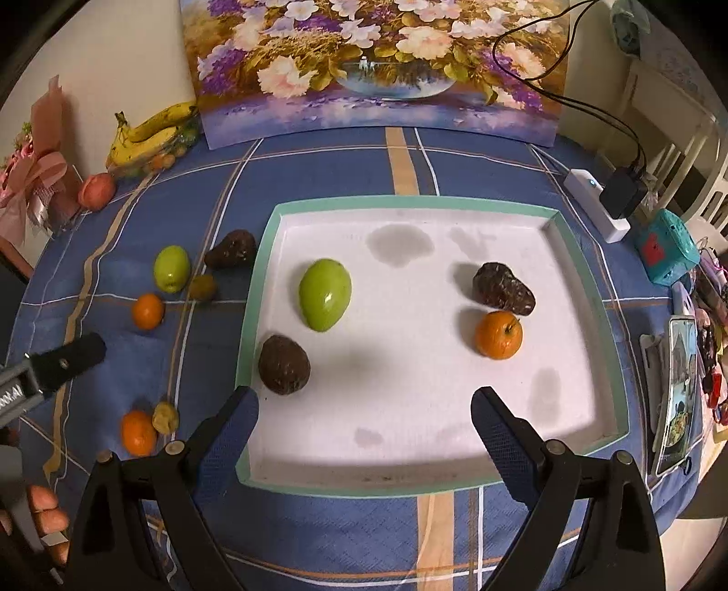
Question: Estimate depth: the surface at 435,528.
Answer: 0.141 metres.

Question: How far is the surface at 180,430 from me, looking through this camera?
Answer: 0.174 metres.

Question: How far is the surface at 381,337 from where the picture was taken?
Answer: 0.203 metres.

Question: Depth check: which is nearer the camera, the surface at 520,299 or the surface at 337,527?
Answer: The surface at 337,527.

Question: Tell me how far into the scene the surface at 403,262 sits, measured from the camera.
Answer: 0.232 metres.

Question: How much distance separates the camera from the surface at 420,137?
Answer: 0.330 metres.

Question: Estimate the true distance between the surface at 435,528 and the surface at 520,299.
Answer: 0.176 metres.

